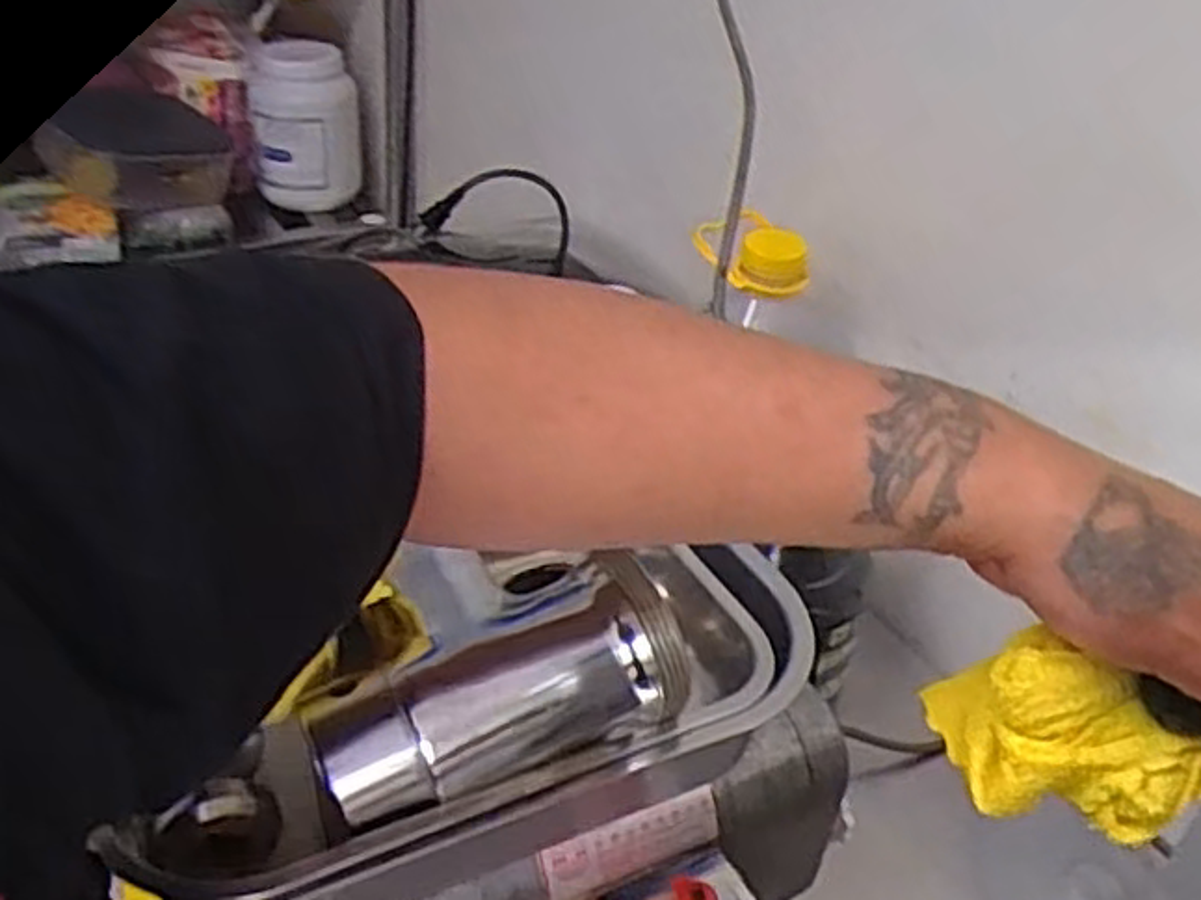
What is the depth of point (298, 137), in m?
1.51
